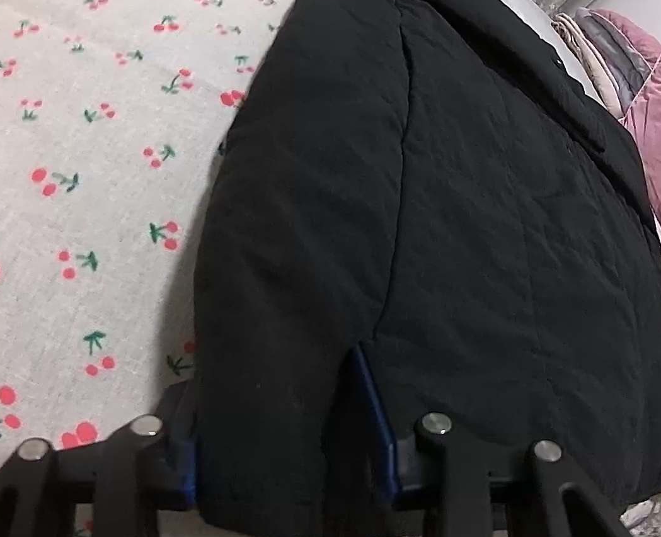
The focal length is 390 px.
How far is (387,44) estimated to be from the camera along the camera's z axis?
0.190 m

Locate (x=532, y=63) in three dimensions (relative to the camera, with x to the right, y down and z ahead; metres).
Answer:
(0.201, -0.193, 0.300)

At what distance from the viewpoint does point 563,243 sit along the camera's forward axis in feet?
0.684

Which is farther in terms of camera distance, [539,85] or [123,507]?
[539,85]

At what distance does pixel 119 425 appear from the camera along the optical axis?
89 mm

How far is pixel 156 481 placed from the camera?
0.062m

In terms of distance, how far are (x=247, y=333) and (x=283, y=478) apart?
0.121 feet

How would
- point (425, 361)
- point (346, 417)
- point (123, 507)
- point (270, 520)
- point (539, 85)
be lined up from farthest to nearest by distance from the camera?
1. point (539, 85)
2. point (425, 361)
3. point (346, 417)
4. point (270, 520)
5. point (123, 507)

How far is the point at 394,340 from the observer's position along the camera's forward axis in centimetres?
12.0

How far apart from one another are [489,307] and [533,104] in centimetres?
26.5

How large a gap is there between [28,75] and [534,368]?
24.6 cm

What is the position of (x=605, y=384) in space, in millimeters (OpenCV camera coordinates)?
(154, 64, 168)

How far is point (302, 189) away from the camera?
0.117 meters

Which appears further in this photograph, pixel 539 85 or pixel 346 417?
pixel 539 85

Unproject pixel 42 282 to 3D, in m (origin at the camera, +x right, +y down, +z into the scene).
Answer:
(-0.082, 0.005, 0.089)

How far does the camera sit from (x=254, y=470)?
0.079 meters

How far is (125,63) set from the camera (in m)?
0.129

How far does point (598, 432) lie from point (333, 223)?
0.559 feet

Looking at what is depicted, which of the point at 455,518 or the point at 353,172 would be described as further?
the point at 353,172

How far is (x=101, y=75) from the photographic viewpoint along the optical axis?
121 millimetres

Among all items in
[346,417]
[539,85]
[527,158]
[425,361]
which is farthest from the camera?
[539,85]

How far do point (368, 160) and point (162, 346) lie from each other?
0.094 meters

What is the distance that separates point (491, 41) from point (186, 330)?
34.1 centimetres
